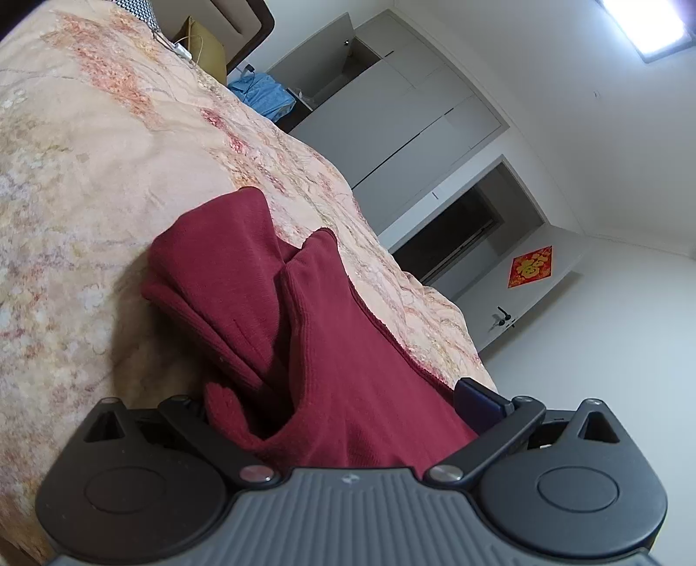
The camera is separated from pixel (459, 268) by 4139 mm.
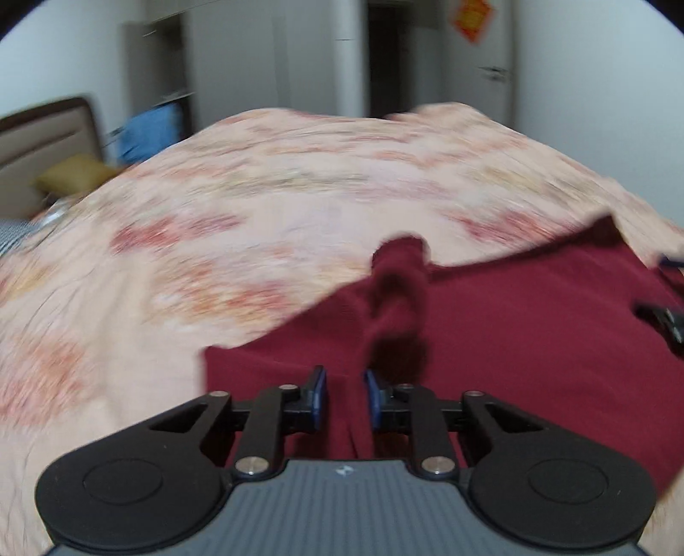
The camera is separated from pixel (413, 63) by 3156 mm.
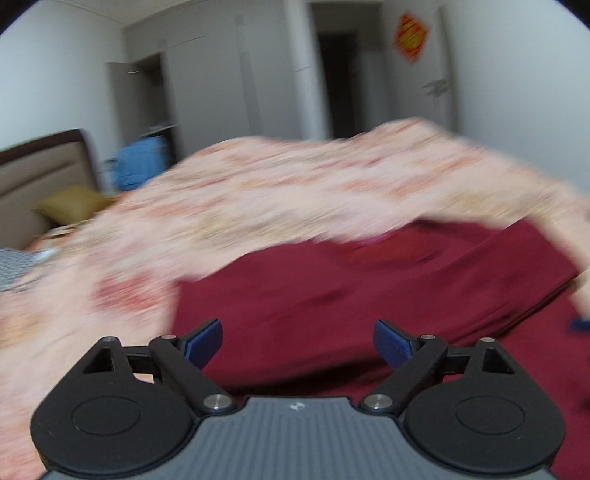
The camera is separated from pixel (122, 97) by 2035 mm.
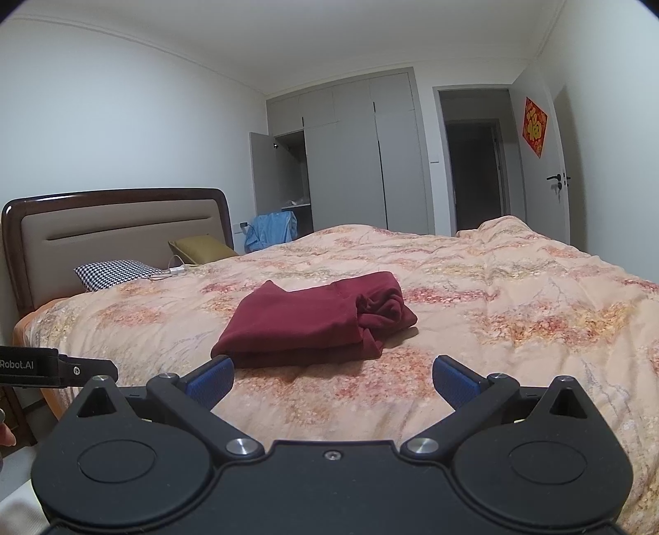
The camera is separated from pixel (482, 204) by 3908 mm.
